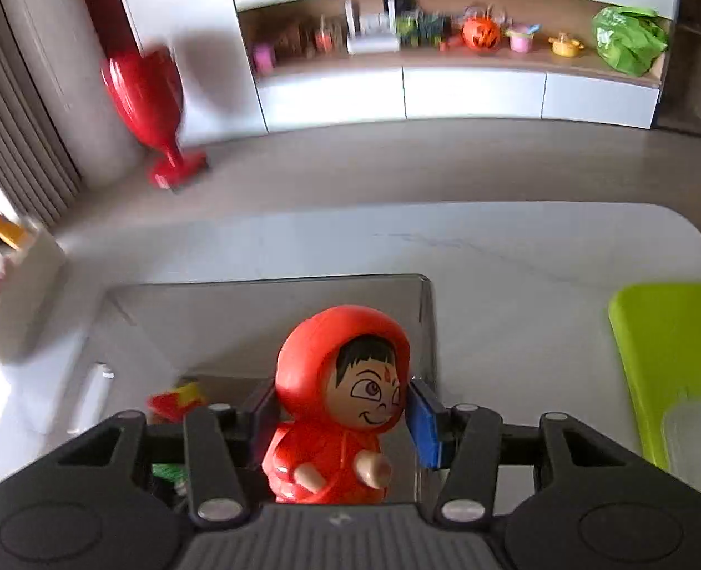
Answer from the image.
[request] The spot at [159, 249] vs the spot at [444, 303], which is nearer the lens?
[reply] the spot at [444, 303]
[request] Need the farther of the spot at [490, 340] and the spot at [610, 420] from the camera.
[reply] the spot at [490, 340]
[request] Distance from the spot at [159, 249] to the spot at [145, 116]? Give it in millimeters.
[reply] 906 mm
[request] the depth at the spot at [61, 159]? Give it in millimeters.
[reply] 1369 mm
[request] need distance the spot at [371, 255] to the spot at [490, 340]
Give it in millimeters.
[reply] 170 mm
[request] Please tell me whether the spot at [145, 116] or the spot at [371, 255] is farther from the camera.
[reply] the spot at [145, 116]
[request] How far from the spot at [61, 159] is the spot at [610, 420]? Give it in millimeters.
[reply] 1915 mm
